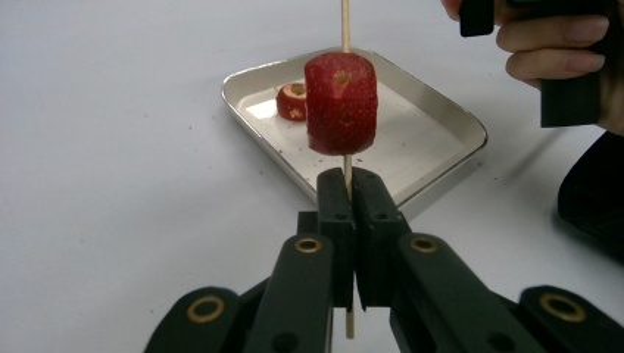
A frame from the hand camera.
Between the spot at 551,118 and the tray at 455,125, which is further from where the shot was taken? I'd go with the tray at 455,125.
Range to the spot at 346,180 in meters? 0.093 meters.
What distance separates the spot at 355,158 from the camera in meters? The spot at 355,158 sits about 0.211 meters away.
